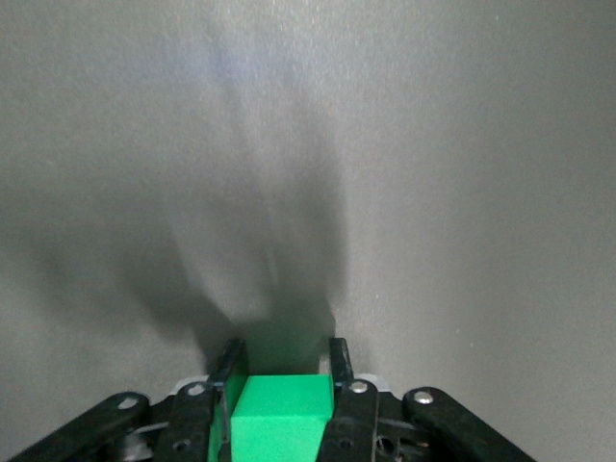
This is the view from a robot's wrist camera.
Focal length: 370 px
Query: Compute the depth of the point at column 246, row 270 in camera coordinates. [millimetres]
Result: 152 millimetres from the camera.
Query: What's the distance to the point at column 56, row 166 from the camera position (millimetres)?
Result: Roughly 131 millimetres.
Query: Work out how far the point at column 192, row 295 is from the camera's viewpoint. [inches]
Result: Depth: 6 inches.
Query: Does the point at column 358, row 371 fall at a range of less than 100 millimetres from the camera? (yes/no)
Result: No.
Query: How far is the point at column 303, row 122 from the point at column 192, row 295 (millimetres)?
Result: approx 82 millimetres
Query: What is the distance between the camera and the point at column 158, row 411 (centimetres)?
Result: The depth is 11 centimetres.
